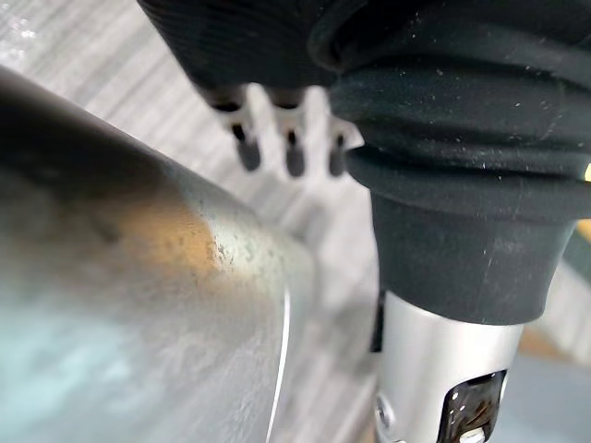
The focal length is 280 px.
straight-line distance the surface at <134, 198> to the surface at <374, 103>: 2.2 in.
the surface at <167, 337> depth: 2.5 in.
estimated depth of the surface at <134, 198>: 2.5 in.
